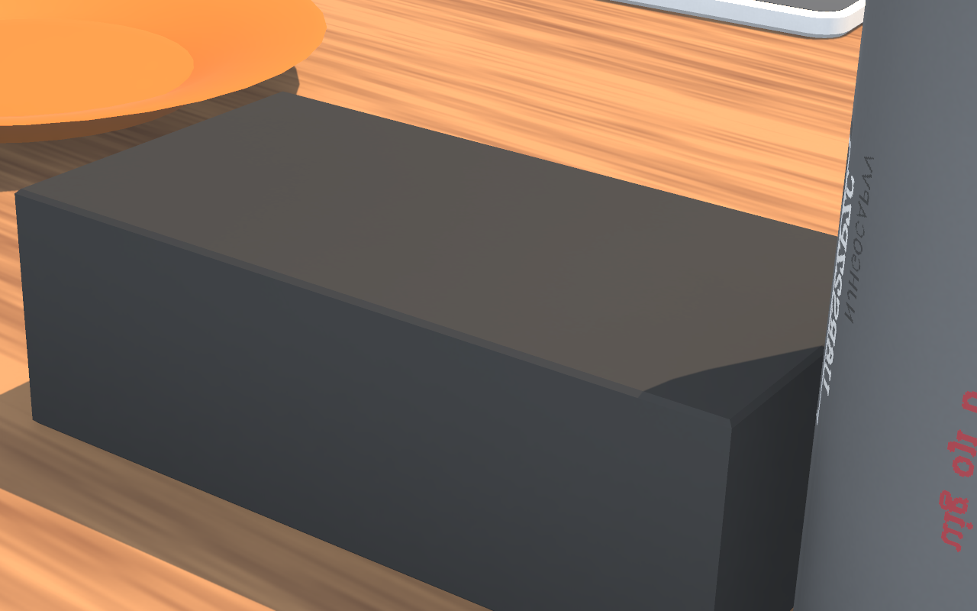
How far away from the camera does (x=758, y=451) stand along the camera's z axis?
0.826 feet

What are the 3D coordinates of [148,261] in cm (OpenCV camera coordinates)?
(-5.4, -0.7, 29.6)

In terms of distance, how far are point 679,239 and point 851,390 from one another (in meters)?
0.071

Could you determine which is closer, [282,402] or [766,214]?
[282,402]

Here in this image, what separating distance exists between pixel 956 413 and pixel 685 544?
50 mm

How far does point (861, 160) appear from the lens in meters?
0.225

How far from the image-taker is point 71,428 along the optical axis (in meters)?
0.321

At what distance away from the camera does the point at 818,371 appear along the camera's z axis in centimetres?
26.3

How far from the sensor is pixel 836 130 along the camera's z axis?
0.485m

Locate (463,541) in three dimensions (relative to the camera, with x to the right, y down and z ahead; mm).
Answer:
(-4, 35, 276)

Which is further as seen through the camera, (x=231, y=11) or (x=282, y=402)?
(x=231, y=11)

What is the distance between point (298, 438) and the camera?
0.289 metres

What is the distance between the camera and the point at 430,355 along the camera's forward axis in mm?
268

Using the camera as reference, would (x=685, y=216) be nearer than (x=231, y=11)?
Yes

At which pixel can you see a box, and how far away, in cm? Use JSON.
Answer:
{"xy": [440, 354], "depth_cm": 26.7}

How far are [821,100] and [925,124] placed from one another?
0.302 metres

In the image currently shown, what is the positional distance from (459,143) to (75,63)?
0.201 meters

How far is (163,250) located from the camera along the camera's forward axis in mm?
293
